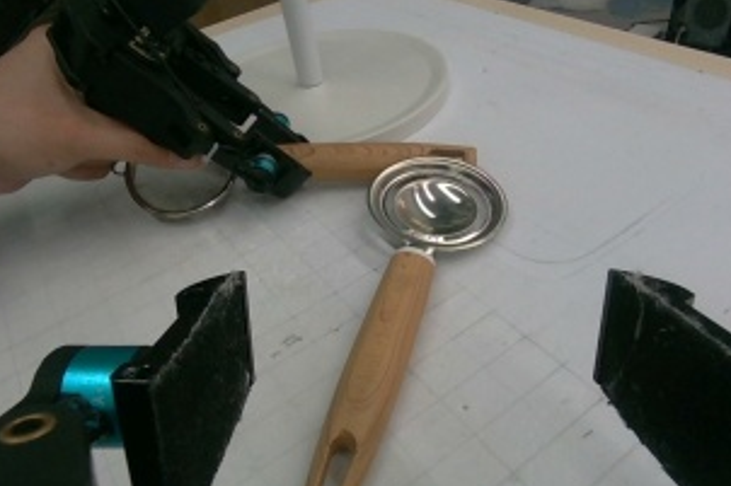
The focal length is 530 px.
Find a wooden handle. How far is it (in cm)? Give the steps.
Pixel: (386, 339)
Opposite edges: (343, 377), (395, 396)
Apparent size = sqrt((395 - 343)^2 + (396 - 377)^2) = 55 px
Physical size: about 2.1 cm
Distance = focal length * physical size / apparent size = 530 * 2.1 / 55 = 20.2 cm
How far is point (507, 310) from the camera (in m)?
0.230
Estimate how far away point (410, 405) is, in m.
0.204
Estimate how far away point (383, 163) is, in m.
0.301
